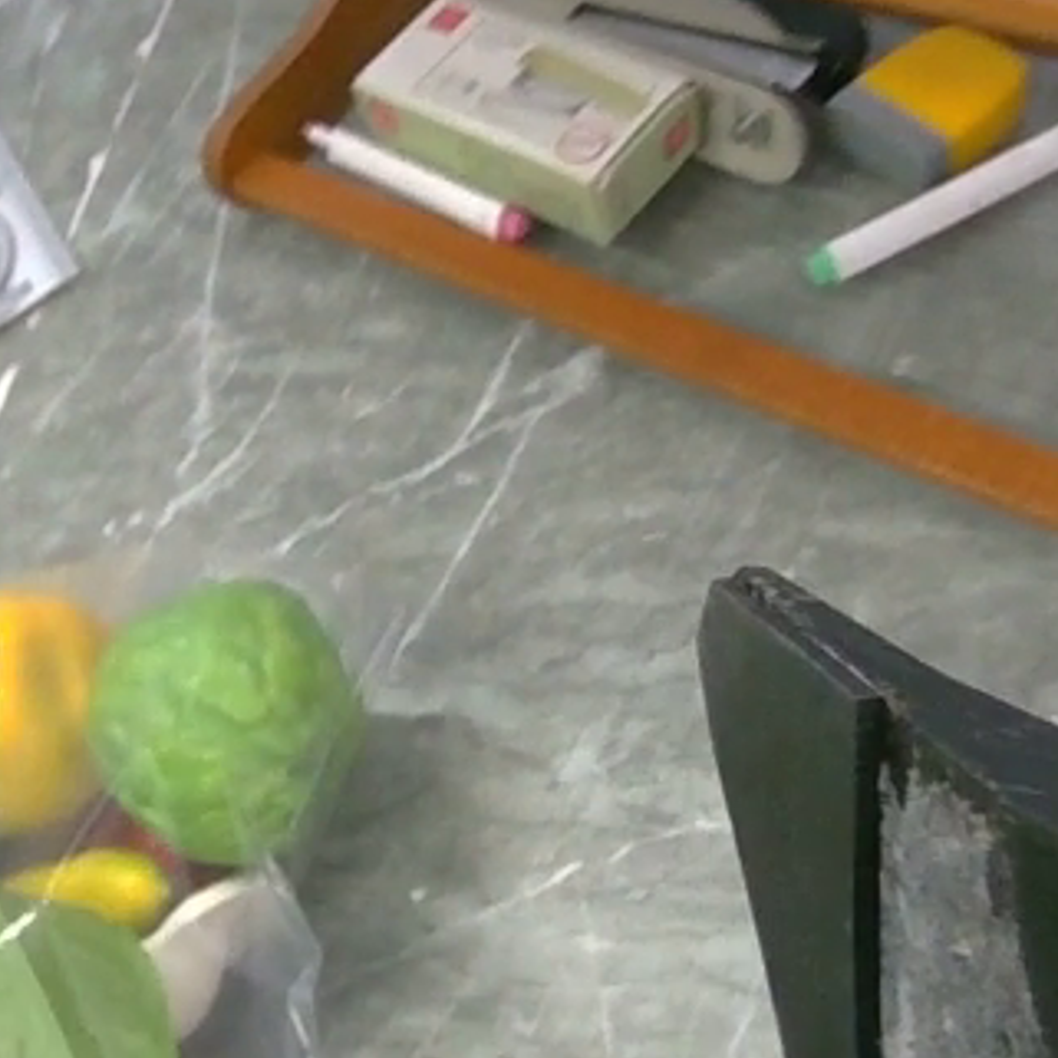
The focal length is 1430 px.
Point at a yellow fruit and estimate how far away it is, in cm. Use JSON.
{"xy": [31, 769], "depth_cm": 39.0}
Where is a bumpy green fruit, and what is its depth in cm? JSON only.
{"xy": [225, 720], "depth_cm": 36.3}
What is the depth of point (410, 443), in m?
0.493
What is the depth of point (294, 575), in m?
0.476
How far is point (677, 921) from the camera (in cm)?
37.9
